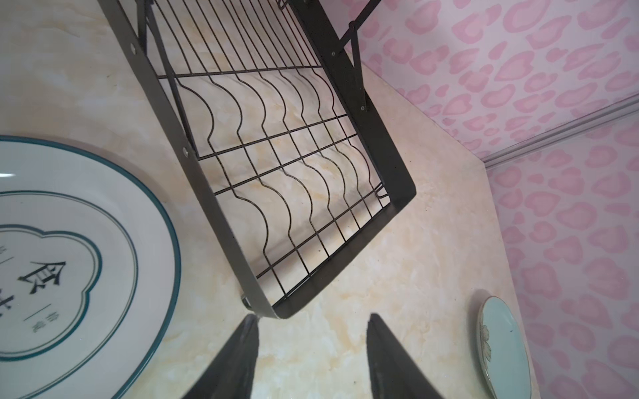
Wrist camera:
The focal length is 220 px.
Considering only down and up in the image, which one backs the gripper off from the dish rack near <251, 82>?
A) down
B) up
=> A
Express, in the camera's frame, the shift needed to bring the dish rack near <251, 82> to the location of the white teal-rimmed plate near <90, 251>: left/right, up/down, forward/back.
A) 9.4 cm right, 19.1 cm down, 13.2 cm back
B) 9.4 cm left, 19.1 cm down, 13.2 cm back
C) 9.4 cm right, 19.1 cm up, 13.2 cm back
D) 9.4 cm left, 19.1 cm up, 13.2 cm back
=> B
